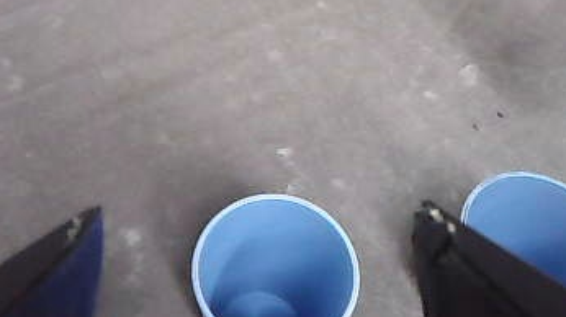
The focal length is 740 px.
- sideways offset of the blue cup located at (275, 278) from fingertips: right: 0.01 m
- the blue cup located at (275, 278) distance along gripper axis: 0.27 m
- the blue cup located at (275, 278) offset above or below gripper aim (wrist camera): down: 0.20 m
